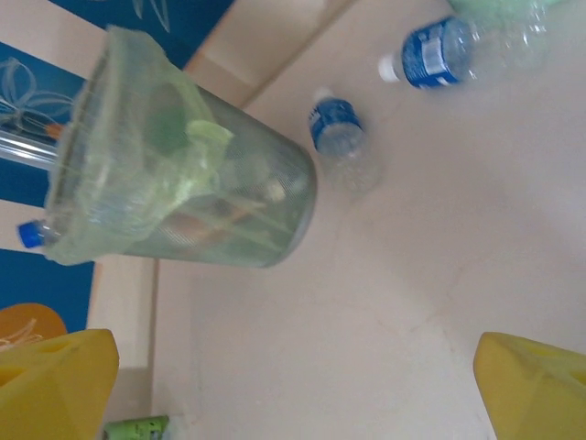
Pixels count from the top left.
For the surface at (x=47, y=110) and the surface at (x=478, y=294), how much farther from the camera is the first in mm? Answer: 409 millimeters.
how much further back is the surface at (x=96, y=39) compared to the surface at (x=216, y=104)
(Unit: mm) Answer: 188 millimeters.
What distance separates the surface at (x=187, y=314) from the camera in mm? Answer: 722 millimeters.
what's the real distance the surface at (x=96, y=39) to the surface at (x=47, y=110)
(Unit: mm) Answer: 228 millimeters.
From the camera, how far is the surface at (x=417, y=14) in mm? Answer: 453 millimeters.
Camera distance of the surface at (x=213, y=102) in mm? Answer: 419 millimeters.
